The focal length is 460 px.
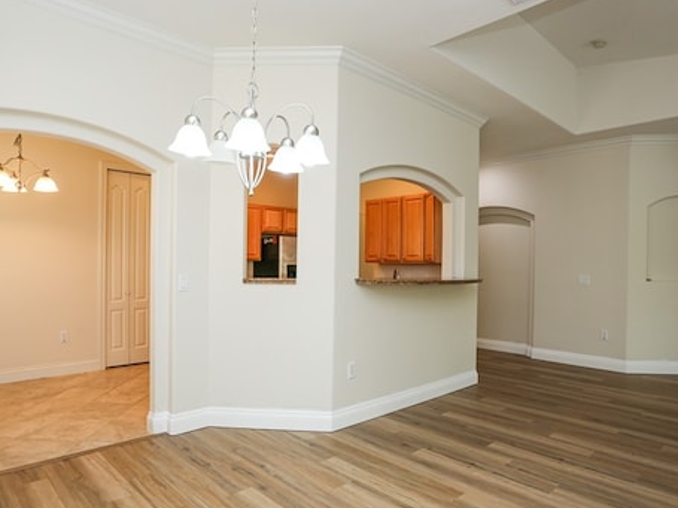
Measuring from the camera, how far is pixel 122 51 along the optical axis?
3313mm

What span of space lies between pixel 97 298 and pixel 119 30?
3.48 meters

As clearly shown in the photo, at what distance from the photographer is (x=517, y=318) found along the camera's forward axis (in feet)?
24.3

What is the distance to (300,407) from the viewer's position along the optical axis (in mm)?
3713

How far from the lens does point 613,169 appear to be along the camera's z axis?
6347 mm

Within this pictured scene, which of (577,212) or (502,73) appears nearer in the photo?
(502,73)

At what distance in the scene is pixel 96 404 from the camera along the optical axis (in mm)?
4209

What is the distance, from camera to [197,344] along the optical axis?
3671 mm

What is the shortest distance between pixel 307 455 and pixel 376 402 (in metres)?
1.07

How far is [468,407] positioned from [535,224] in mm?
3640

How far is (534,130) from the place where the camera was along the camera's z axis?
5.88 m

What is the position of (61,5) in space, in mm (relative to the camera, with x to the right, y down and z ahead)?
(-1827, -1633, 3001)

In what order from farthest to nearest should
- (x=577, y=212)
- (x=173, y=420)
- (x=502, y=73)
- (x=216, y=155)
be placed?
(x=577, y=212) → (x=502, y=73) → (x=173, y=420) → (x=216, y=155)

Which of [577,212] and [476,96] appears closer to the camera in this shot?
[476,96]

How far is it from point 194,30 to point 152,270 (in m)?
1.85

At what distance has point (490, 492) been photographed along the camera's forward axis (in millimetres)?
2770

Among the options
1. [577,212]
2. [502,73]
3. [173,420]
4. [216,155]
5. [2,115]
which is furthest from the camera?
[577,212]

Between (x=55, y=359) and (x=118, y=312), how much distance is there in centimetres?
91

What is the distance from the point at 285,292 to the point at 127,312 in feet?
10.5

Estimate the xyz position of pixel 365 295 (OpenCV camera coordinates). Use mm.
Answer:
(228, 372, 4045)

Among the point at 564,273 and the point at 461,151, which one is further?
the point at 564,273

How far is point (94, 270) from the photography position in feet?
18.2

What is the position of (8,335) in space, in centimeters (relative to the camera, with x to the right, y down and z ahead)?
(-370, 92, 488)
